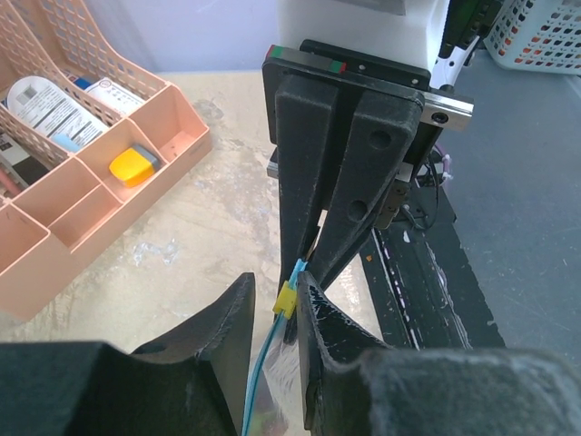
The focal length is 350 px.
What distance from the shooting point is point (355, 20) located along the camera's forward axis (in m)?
0.12

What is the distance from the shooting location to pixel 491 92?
0.68 metres

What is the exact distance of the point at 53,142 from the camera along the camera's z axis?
409 millimetres

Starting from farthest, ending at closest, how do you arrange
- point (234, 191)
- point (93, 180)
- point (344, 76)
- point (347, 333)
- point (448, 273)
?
point (234, 191)
point (448, 273)
point (93, 180)
point (344, 76)
point (347, 333)

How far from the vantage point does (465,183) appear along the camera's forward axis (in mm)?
554

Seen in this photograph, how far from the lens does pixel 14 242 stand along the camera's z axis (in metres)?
0.38

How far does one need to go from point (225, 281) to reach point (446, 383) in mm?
424

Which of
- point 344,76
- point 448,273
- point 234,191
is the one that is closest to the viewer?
point 344,76

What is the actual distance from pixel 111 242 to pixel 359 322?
12.87 inches

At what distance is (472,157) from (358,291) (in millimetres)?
321

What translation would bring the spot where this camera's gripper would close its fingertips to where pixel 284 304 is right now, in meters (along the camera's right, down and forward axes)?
(0.003, 0.013, 0.011)

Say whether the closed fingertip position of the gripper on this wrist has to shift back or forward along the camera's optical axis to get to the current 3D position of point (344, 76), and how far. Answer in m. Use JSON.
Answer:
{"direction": "back", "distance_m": 0.025}

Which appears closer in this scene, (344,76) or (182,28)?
(344,76)

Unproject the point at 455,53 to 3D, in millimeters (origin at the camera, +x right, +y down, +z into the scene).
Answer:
(177, -185, 386)

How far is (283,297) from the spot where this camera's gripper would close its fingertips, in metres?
0.01

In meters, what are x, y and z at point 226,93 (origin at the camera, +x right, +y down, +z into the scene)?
(-0.119, -0.223, 0.614)

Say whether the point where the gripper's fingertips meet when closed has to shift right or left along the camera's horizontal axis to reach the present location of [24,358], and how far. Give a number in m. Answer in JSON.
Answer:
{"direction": "left", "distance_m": 0.017}

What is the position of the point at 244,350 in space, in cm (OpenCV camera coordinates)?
(-1.7, 4.4, 12.0)

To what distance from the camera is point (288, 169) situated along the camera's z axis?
0.14m

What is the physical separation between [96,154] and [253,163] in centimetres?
21.2

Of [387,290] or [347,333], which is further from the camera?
[387,290]

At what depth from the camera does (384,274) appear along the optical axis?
1.528 feet

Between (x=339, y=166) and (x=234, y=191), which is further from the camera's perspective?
(x=234, y=191)

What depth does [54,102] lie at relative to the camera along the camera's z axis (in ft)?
1.59

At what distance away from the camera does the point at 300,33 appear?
5.10 inches

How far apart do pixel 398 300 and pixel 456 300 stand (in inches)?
2.96

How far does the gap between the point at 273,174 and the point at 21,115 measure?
1.532 feet
